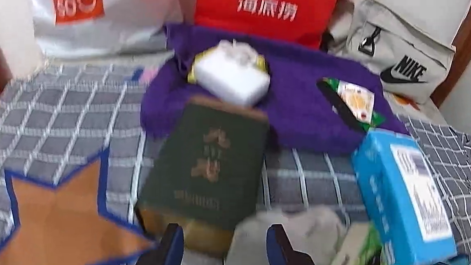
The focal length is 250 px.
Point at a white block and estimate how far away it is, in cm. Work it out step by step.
Location: (233, 78)
Opposite edges: (197, 61), (263, 96)
Size in the image = sqrt((263 - 197)**2 + (96 - 61)**2) = 75 px
Real size ~ 8.7 cm
Depth = focal length * real size / size in the image = 250 * 8.7 / 75 = 29.0 cm
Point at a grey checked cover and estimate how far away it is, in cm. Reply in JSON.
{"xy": [44, 136], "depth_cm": 24.0}
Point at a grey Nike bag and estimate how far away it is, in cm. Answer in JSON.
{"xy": [394, 58], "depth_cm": 37.3}
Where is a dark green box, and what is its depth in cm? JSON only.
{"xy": [208, 169], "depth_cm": 17.6}
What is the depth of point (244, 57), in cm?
28.4
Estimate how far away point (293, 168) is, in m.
0.270
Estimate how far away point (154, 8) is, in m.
0.299
